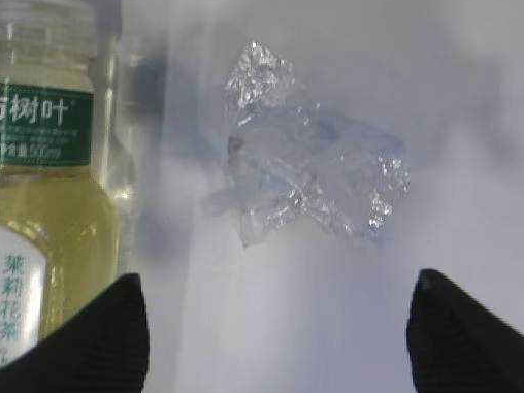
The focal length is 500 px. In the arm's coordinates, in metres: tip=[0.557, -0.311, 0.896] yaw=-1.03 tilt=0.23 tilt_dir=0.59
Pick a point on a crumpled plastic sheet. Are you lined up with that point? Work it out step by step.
Crumpled plastic sheet: pixel (309, 168)
Where the gripper would land: (273, 202)
Offset right in the image ~ 0.015 m
Offset up in the image ~ 0.012 m
Image right, in the arm's axes = (cos(yaw), sin(yaw)) = (cos(-1.03), sin(-1.03)) = (0.515, -0.857)
Image up, in the arm's axes = (-sin(yaw), cos(yaw)) = (0.857, 0.515)
Move = offset right * image right + offset up * image up = 0.015 * (0.515, -0.857) + 0.012 * (0.857, 0.515) = (0.018, -0.007) m
New position = tip + move = (0.557, -0.311) + (0.018, -0.007) = (0.575, -0.318) m
Length of the move = sqrt(0.018**2 + (-0.007)**2) = 0.019 m
Lined up (within 0.02 m)? 0.019 < 0.02, so yes
